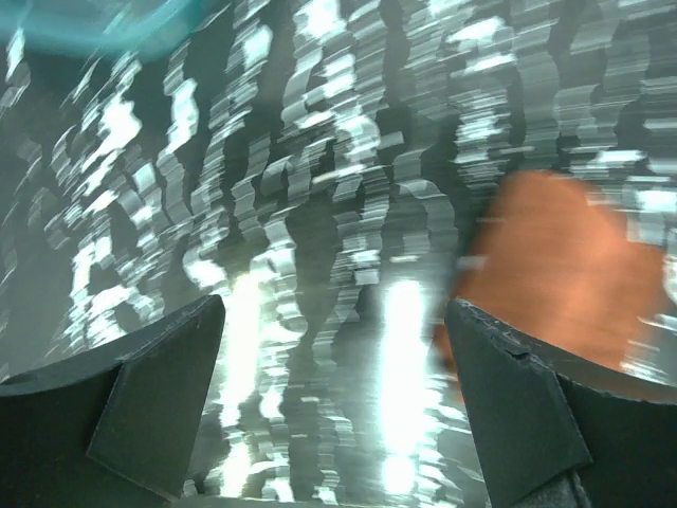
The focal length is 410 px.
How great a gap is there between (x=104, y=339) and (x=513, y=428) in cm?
33.0

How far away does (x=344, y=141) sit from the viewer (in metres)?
0.338

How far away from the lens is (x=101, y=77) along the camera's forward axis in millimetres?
342

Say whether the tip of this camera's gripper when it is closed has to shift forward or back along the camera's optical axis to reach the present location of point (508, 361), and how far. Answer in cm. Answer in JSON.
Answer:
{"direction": "back", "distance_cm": 4.9}

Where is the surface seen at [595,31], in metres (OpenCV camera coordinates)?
(0.213, -0.190, 0.341)

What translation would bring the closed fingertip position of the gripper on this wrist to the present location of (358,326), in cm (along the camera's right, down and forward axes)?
(1.6, 3.5, 18.1)

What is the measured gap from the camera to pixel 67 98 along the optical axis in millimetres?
341

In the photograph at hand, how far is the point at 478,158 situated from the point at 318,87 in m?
0.144

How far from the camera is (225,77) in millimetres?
341

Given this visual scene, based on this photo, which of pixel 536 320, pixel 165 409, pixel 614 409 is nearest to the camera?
pixel 614 409

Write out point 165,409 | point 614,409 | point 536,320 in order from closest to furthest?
point 614,409
point 165,409
point 536,320

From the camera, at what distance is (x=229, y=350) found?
0.330 meters

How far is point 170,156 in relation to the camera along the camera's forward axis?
33.8cm

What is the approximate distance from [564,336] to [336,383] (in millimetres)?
182

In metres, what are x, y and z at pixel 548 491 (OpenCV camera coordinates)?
(0.042, 0.047, 0.082)

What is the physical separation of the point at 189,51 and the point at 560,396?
371 mm

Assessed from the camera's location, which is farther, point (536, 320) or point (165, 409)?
point (536, 320)

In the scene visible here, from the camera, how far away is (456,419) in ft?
1.069

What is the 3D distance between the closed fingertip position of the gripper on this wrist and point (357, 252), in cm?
18.6

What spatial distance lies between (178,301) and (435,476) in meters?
0.248

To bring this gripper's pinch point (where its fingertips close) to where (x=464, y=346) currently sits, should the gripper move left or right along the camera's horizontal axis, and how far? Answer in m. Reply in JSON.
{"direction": "right", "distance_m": 0.043}

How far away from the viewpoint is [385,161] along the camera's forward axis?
0.337m

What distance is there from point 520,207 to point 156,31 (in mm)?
328

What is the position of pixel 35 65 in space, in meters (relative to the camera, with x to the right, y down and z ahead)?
(-0.256, -0.162, 0.342)

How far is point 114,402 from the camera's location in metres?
0.078

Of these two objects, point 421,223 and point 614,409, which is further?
point 421,223

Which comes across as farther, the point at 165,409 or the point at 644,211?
the point at 644,211
